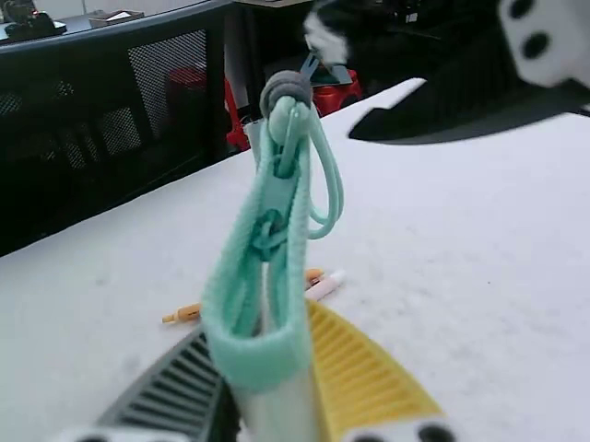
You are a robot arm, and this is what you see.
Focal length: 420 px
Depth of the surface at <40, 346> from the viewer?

34.7 cm

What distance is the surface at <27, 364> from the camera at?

33.4 cm

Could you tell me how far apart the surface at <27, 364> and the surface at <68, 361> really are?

3.6 cm

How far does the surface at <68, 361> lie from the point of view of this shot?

33.1 cm

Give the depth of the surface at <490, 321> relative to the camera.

31.3 cm

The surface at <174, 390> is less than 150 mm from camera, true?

yes

